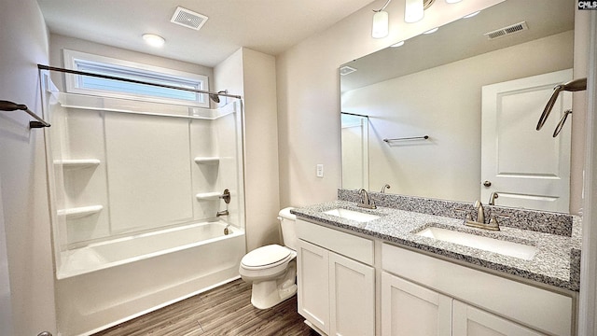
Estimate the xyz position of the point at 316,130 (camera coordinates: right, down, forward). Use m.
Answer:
(0.18, -0.37, 2.29)

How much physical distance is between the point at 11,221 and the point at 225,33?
1.98 meters

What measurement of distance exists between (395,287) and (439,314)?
20 cm

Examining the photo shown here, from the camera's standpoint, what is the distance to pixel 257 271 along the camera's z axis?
193 centimetres

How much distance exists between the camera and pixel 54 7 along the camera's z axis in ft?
5.85

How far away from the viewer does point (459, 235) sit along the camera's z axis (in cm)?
127

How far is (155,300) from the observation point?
204cm

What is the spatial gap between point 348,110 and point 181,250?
196 centimetres

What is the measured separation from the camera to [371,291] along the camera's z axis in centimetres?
126

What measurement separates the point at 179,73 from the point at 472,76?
2932 mm

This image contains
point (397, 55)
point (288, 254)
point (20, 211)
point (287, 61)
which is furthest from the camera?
point (287, 61)

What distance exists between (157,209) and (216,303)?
1317 mm

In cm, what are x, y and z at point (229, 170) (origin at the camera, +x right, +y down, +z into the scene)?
(-83, 3, 282)

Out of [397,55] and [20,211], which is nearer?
[20,211]

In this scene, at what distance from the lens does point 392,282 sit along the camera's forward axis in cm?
117

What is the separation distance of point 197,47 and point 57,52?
4.00 ft

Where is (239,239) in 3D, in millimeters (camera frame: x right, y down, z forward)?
(-635, 765, 2537)

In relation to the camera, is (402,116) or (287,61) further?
(287,61)

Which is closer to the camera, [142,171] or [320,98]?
[320,98]

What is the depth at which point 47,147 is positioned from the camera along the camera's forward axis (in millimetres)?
1750

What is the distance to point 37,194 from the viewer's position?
1.51 meters

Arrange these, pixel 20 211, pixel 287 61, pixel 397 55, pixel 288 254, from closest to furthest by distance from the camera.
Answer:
pixel 20 211 < pixel 397 55 < pixel 288 254 < pixel 287 61

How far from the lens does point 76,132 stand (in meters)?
2.30
